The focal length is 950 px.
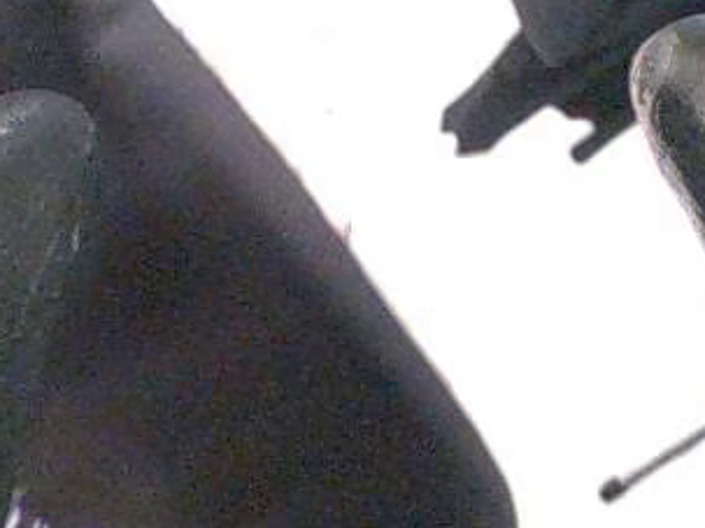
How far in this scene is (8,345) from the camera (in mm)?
76

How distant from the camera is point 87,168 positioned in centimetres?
9.9

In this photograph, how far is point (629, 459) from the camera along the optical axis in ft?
3.429

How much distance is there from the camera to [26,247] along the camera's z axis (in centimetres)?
8.1

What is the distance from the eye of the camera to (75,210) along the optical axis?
9.6 centimetres

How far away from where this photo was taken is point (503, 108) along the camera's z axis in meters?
0.947
